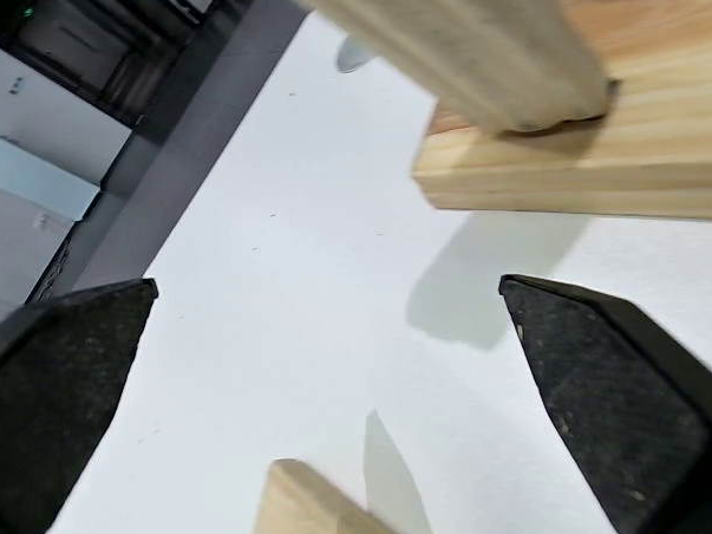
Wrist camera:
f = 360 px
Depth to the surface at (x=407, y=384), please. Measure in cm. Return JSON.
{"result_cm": 14.9}
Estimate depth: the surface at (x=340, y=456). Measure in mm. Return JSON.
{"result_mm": 154}
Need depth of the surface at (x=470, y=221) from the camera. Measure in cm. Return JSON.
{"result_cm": 16.5}
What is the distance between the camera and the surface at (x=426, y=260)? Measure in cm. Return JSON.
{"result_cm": 17.1}
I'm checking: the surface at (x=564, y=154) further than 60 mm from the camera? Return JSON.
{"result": true}
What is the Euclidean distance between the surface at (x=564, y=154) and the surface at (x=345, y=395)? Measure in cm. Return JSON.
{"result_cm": 13.2}
